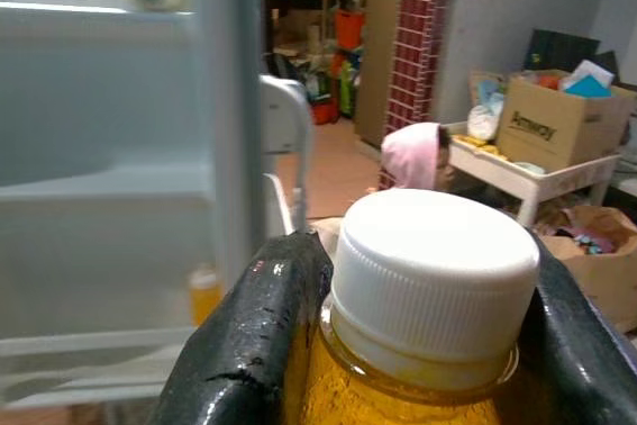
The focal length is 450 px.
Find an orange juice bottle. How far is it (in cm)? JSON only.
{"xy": [206, 291], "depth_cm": 66.2}
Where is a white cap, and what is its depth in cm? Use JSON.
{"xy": [435, 279], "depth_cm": 5.8}
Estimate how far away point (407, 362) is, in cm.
6.4
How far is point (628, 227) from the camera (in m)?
1.290
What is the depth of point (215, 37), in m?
0.488
